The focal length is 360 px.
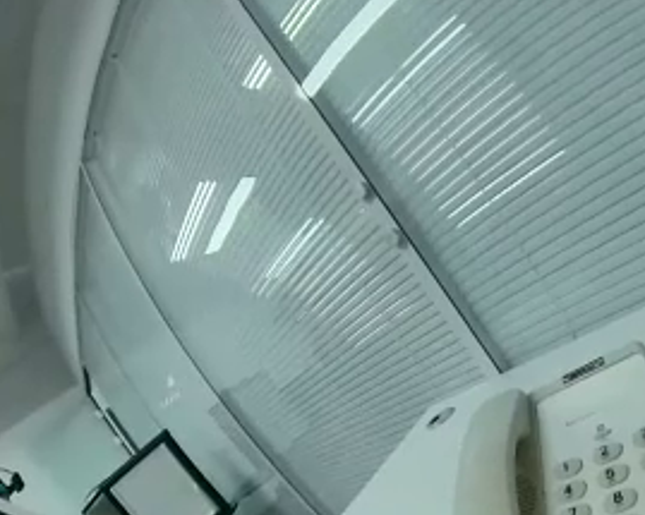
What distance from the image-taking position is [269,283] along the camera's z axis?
101.6 centimetres

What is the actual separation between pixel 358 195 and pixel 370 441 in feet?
2.21

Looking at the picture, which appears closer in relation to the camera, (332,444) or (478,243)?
(478,243)

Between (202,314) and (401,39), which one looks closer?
(401,39)

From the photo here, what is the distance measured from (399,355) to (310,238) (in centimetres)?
33.2

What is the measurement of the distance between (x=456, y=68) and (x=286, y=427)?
1152 millimetres

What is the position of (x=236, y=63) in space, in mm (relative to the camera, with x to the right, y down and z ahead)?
(-224, -458, 904)

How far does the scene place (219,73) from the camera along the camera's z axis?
3.125 ft

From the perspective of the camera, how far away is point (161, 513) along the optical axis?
1439 millimetres

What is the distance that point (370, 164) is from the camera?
727 millimetres

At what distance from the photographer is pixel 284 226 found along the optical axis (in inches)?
36.10

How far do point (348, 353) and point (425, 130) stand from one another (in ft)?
1.77

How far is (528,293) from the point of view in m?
0.57

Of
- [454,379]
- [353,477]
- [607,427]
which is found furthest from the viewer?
[353,477]

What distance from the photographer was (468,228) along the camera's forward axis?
621 mm

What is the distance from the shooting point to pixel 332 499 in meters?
1.21

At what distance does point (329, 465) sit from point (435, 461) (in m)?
0.80

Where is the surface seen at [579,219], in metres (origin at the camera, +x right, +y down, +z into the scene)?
(0.390, -0.081, 0.483)

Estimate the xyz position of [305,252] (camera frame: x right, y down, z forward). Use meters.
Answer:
(-0.039, -0.011, 0.891)

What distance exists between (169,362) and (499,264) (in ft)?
5.16

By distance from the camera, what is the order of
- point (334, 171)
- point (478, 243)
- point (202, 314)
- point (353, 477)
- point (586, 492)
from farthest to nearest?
1. point (202, 314)
2. point (353, 477)
3. point (334, 171)
4. point (478, 243)
5. point (586, 492)

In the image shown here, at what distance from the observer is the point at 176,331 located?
151.5 centimetres

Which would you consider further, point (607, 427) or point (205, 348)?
point (205, 348)
